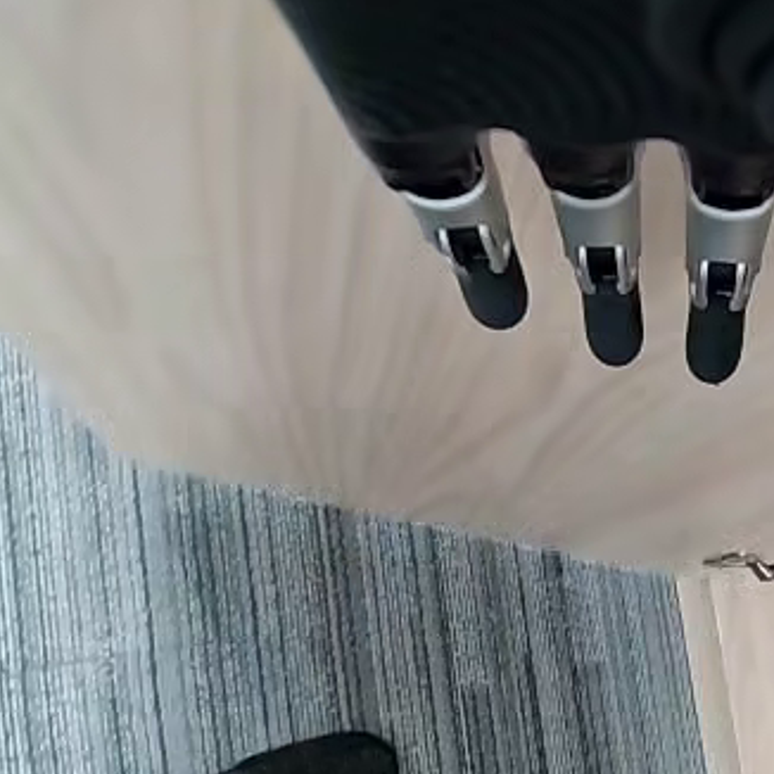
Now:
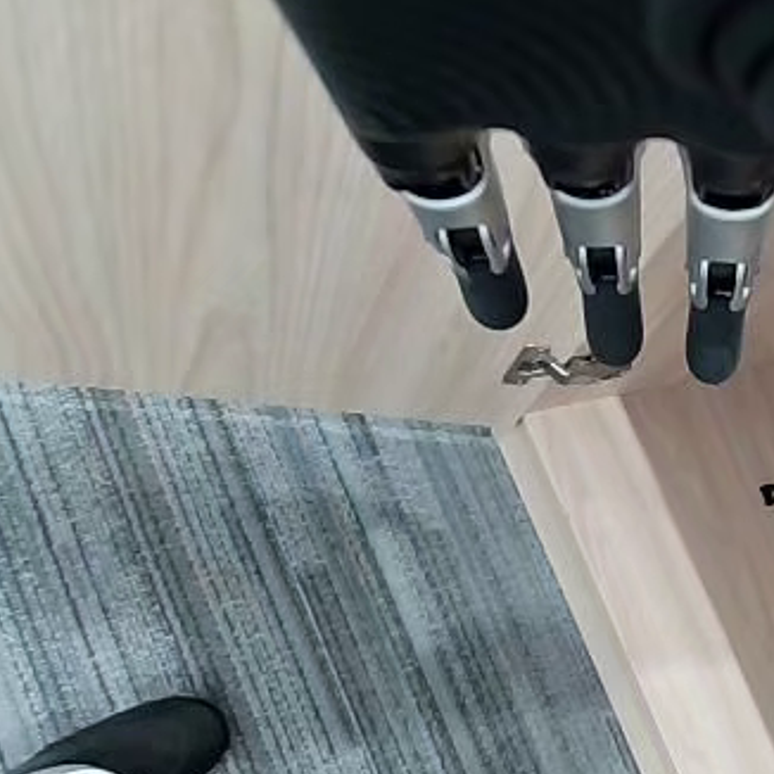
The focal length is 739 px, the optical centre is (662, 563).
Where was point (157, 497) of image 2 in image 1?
[358, 599]
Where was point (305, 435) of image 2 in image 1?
[500, 551]
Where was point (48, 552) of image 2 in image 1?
[253, 641]
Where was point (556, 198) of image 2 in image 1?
on the gripper
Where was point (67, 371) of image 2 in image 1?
[307, 489]
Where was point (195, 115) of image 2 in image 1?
[491, 400]
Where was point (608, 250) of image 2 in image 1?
on the gripper
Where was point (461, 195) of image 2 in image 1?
on the gripper
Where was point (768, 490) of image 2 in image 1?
out of view
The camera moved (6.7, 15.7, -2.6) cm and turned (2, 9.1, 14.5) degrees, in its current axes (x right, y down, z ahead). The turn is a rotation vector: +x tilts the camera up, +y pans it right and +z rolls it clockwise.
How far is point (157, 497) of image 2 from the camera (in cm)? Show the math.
In image 1: (358, 599)
Lens distortion: small
Without the rotation = (358, 599) rotated by (-2, -9.1, -14.5) degrees = (234, 726)
Parallax in y = 726 − 497 = 229 px
Pixels from centre = 726 − 563 = 163 px
Depth = (focal length × move down − pixels from centre × move ahead) ÷ parallax = (739 × 15.7 − 163 × (-2.6)) ÷ 229 = (11602.3 − (-423.8)) ÷ 229 = 12026.1 ÷ 229 = 52.5 cm
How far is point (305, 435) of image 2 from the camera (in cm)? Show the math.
In image 1: (500, 551)
Lens distortion: small
Without the rotation = (500, 551) rotated by (-2, -9.1, -14.5) degrees = (378, 635)
Parallax in y = 635 − 435 = 200 px
Pixels from centre = 635 − 563 = 72 px
Depth = (focal length × move down − pixels from centre × move ahead) ÷ parallax = (739 × 15.7 − 72 × (-2.6)) ÷ 200 = (11602.3 − (-187.2)) ÷ 200 = 11789.5 ÷ 200 = 58.9 cm
